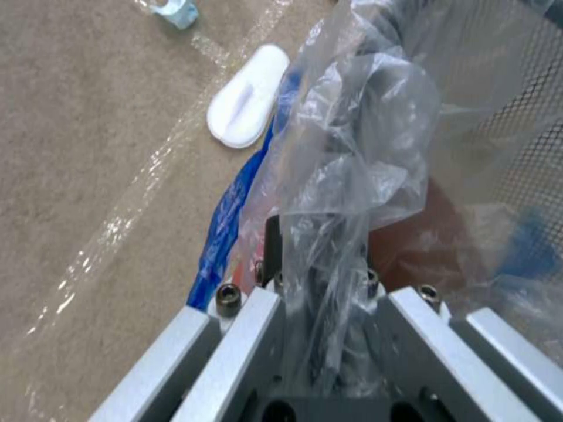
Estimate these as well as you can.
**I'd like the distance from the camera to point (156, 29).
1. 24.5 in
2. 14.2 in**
1

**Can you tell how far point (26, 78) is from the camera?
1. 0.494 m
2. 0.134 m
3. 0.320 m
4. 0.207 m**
1

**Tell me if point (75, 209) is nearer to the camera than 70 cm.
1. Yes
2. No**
1

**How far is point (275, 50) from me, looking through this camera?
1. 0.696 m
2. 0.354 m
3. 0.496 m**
1

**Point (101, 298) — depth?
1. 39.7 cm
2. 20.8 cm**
1

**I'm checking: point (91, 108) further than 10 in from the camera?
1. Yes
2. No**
1

